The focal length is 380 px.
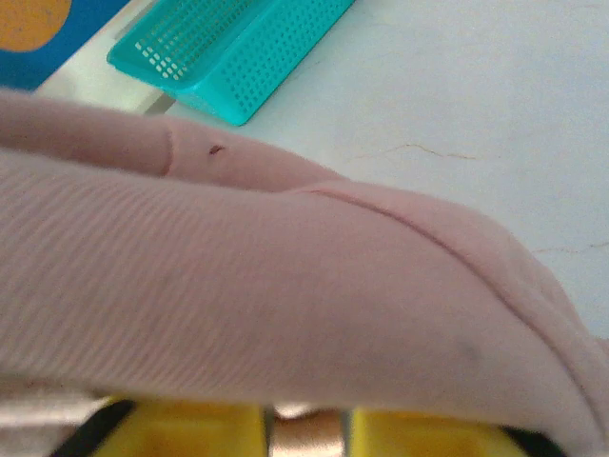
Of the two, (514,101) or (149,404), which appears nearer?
(149,404)

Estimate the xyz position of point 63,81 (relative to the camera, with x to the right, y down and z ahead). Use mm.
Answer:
(-353, -217, 546)

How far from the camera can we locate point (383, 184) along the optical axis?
1.208 ft

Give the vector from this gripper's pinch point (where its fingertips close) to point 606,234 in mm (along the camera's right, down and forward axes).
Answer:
(219, -29, 174)

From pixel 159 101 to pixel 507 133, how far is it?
541mm

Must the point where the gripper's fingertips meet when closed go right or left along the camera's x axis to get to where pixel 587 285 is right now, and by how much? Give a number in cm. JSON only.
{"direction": "right", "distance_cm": 19.7}

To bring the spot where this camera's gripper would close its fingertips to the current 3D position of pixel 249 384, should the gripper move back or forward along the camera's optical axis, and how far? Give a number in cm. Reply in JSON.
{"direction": "back", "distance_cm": 3.9}

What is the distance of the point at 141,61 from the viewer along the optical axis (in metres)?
0.561

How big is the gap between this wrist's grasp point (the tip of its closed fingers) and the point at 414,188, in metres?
0.286

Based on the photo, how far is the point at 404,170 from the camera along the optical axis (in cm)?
36.5

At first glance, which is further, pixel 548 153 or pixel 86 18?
pixel 86 18

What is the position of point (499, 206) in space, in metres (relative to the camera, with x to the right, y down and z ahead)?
(0.164, -0.019, 0.310)

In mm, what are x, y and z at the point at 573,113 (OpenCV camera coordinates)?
(237, -100, 324)

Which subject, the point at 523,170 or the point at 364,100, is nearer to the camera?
the point at 523,170

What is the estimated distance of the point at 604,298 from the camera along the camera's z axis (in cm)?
25.0

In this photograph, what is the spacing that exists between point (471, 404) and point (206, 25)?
67.9cm

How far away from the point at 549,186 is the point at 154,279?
33.6cm

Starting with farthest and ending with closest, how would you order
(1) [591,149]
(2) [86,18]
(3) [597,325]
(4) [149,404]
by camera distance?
(2) [86,18]
(1) [591,149]
(3) [597,325]
(4) [149,404]

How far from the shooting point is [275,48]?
459 mm

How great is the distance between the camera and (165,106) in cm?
62.1

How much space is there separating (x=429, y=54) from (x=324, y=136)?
0.154m

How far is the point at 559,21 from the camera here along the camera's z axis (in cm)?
37.8

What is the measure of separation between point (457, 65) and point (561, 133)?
0.460ft

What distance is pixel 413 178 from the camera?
357 millimetres

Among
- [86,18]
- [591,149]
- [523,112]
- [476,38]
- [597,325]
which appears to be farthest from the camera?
[86,18]

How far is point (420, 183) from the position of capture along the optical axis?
35.2 centimetres

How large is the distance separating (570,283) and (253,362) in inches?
11.28
